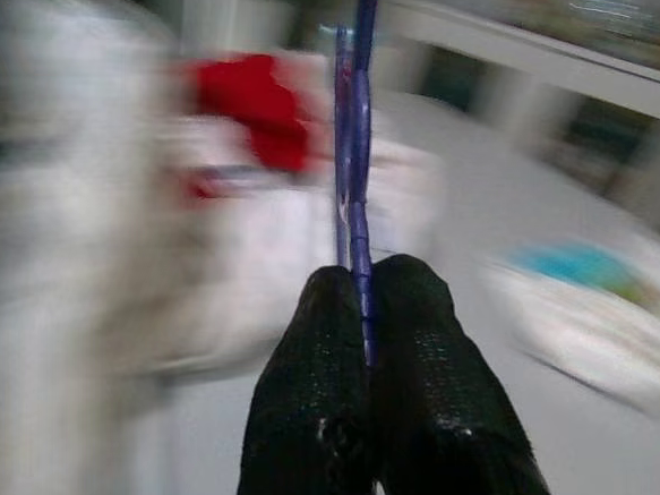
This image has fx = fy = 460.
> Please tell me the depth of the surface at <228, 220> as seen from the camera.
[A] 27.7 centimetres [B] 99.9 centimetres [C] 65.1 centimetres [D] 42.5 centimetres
[A] 27.7 centimetres
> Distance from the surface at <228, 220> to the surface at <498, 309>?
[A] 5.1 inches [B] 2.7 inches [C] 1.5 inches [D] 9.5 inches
[D] 9.5 inches
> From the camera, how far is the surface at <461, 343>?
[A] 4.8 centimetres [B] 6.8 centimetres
[B] 6.8 centimetres
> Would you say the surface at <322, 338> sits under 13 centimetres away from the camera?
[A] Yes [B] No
[A] Yes
